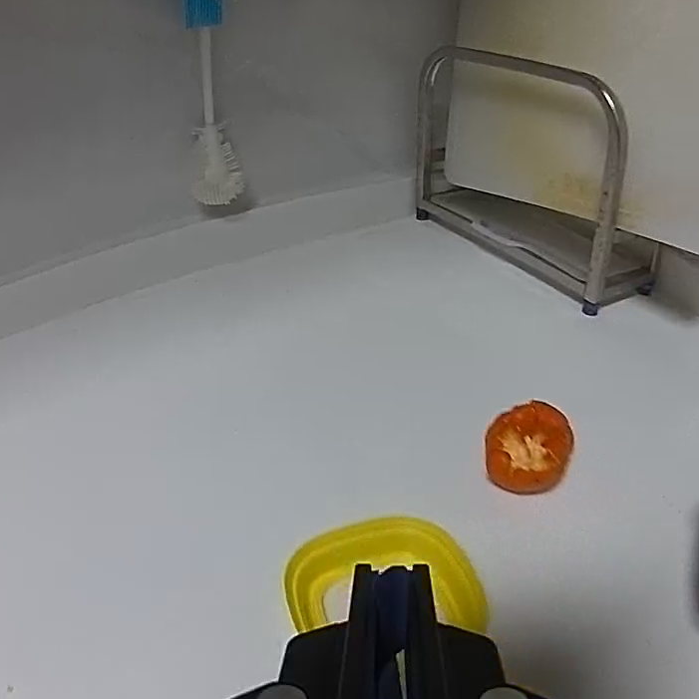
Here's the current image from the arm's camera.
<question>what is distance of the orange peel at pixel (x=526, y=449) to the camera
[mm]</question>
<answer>Depth: 280 mm.</answer>
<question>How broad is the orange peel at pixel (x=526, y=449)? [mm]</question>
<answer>About 43 mm, judging by the image.</answer>
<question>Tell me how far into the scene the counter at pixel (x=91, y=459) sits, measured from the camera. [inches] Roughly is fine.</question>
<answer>Roughly 12 in from the viewpoint.</answer>
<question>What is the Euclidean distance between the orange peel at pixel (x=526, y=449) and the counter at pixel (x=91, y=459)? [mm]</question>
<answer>I get 228 mm.</answer>
